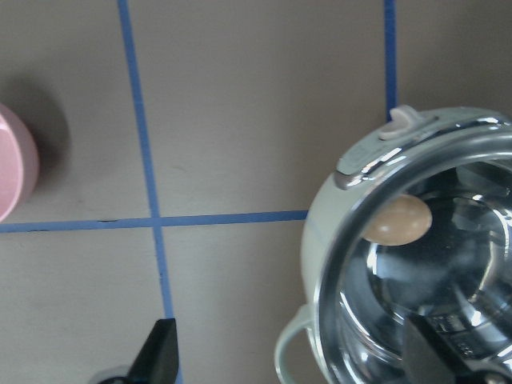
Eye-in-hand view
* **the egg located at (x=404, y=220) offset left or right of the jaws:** Right: 3.9 inches
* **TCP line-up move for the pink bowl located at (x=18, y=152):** Left: 8.8 inches, up: 3.0 inches
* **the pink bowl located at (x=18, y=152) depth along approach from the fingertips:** 6.9 inches
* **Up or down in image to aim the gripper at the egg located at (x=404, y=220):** Up
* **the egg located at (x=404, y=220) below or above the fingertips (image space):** Above
